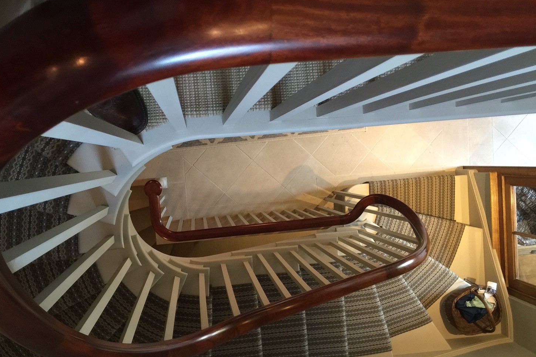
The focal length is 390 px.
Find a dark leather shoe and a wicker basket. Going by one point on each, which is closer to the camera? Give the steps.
Dark leather shoe: at (123, 111), depth: about 140.8 cm
Wicker basket: at (478, 324), depth: about 261.0 cm
Comparison: 140.8 < 261.0
Answer: dark leather shoe
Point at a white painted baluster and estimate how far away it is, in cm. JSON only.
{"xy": [412, 80], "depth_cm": 101.0}
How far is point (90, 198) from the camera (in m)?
1.465
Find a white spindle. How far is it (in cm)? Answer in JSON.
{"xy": [336, 83], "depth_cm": 101.0}
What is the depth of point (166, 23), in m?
0.548
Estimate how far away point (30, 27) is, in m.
0.546
